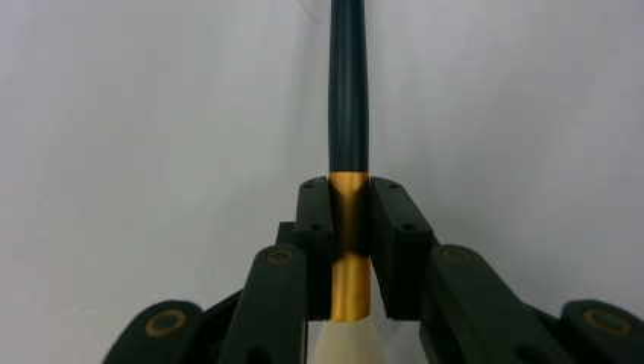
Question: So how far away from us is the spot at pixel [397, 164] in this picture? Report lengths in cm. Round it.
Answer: 12

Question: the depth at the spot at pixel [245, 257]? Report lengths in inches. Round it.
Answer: 5

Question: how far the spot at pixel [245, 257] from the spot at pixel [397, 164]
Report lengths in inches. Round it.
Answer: 3

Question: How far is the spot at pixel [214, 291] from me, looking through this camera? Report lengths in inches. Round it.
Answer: 5

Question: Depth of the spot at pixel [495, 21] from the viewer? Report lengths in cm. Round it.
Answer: 11

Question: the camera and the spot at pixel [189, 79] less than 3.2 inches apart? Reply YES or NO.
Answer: NO

